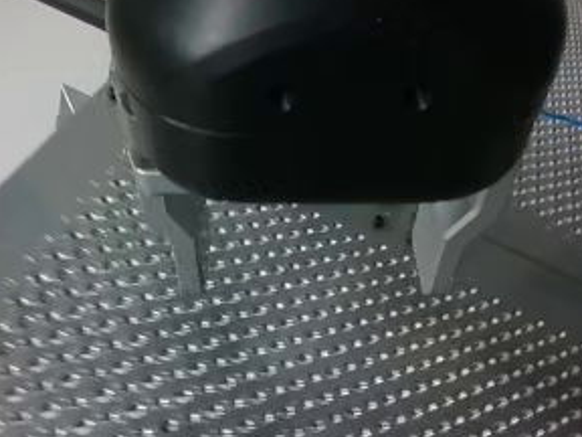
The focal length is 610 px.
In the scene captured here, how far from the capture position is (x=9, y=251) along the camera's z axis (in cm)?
37.3

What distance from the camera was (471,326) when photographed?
1.532ft

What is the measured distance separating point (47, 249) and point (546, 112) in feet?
1.928

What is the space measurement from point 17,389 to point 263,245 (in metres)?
0.194

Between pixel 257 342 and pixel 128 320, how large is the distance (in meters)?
0.083

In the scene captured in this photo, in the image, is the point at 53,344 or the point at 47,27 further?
the point at 47,27

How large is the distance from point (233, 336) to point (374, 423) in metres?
0.104

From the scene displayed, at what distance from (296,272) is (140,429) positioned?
0.162 meters

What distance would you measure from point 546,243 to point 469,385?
7.87 inches

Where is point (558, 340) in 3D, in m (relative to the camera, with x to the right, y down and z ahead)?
(0.211, 0.097, 0.489)

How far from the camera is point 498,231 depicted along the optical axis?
0.556 m

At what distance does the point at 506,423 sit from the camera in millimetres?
417

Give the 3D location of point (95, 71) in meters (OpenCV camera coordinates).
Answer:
(-0.177, -0.133, 0.559)

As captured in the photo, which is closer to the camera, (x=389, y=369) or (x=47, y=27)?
(x=389, y=369)

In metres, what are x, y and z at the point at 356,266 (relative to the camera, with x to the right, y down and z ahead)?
(0.050, 0.036, 0.467)

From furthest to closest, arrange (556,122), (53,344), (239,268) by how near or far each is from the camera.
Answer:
1. (556,122)
2. (239,268)
3. (53,344)

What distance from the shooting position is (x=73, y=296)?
1.205 feet

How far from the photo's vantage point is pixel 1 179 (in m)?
0.434

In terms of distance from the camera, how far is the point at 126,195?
43.7 centimetres

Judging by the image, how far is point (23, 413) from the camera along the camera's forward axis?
1.022 feet

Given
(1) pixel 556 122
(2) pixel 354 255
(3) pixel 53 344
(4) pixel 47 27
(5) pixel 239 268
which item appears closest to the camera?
(3) pixel 53 344

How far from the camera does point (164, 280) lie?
0.398 m
